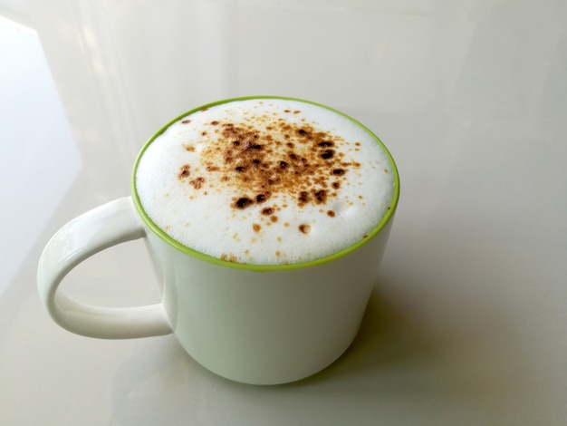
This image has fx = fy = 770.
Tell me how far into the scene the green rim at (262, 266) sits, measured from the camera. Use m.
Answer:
0.236 m
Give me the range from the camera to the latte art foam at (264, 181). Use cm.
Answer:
26.3 cm
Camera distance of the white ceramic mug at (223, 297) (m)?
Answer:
0.248 m
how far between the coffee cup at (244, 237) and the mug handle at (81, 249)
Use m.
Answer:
0.056 m
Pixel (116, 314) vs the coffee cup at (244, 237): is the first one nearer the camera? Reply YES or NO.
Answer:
NO
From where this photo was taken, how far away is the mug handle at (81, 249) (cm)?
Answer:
25.4 cm
